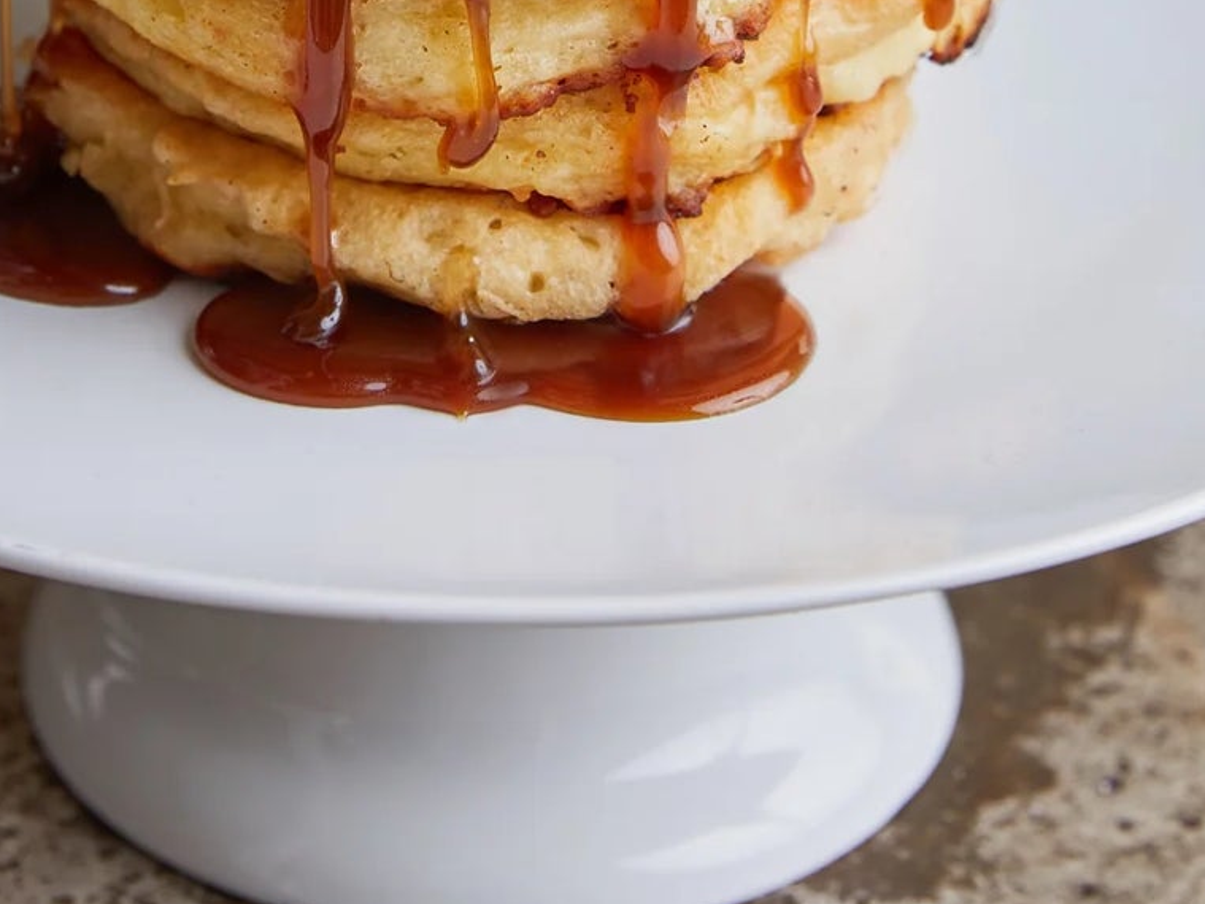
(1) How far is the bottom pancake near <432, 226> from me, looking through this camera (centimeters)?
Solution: 60.0 centimeters
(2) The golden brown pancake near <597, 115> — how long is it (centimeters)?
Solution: 9.8 centimeters
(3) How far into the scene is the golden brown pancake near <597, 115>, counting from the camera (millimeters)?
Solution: 599 millimeters
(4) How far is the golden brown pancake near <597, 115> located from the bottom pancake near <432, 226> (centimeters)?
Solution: 2.1 centimeters
